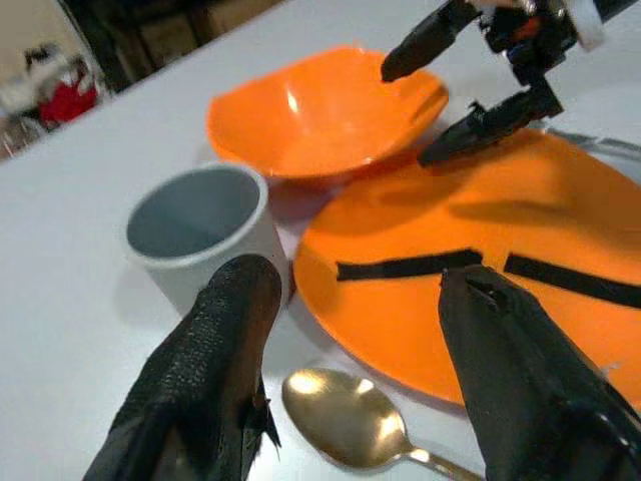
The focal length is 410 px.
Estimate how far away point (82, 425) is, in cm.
23.4
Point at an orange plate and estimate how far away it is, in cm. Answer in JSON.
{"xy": [533, 197], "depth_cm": 28.4}
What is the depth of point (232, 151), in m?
0.329
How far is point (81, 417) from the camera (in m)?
0.237
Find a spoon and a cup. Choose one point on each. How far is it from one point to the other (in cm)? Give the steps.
Spoon: pixel (346, 418), depth ~ 20.4 cm
Cup: pixel (207, 217), depth ~ 26.8 cm
Difference across the image ~ 13.5 cm
Depth difference = 26.8 - 20.4 = 6.4 cm
Straight-line distance = sqrt(difference across the image**2 + depth difference**2) = sqrt(13.5**2 + 6.4**2) = 14.9 cm
